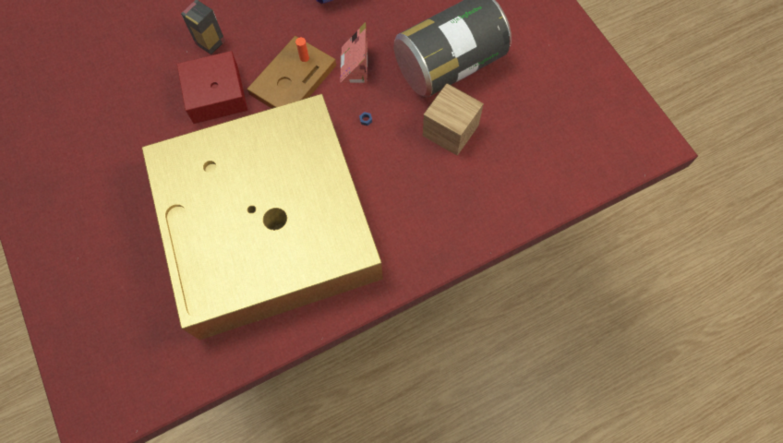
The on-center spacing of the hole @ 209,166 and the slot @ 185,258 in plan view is 96 mm.
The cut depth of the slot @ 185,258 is 6 mm.
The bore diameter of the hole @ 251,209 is 9 mm.
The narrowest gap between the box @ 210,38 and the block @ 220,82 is 23 mm.
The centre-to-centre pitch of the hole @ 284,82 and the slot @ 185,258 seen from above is 232 mm.
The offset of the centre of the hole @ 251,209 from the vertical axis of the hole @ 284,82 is 172 mm.
